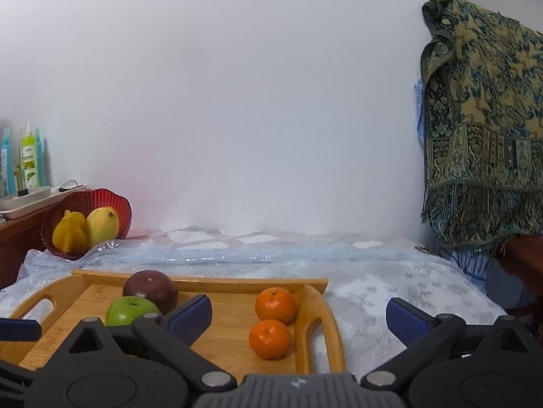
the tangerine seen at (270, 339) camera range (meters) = 0.23
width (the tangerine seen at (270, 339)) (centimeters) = 4
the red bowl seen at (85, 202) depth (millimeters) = 529
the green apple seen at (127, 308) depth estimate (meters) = 0.21
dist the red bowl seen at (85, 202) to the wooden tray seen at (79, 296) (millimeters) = 351
